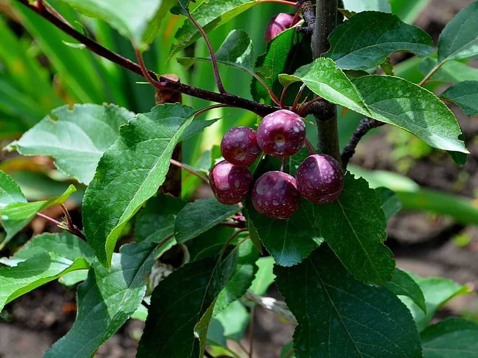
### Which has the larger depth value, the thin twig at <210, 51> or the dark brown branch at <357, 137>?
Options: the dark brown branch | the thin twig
the dark brown branch

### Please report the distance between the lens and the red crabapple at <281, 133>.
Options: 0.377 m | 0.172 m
0.377 m

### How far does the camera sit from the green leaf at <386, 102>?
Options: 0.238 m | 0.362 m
0.362 m

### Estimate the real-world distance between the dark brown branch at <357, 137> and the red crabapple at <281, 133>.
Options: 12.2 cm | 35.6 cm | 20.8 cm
12.2 cm

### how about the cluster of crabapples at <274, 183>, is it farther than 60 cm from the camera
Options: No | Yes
No

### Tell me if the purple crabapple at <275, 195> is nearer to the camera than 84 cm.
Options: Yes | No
Yes

